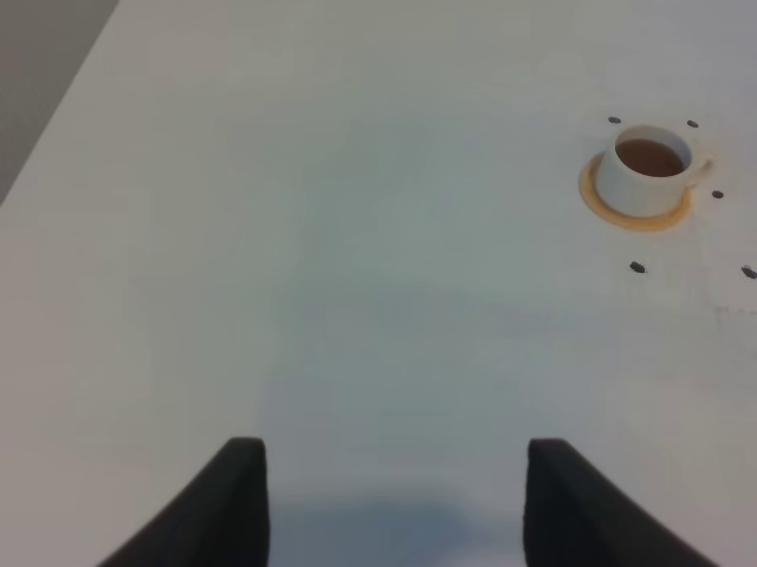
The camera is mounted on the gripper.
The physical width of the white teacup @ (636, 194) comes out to 5 cm.
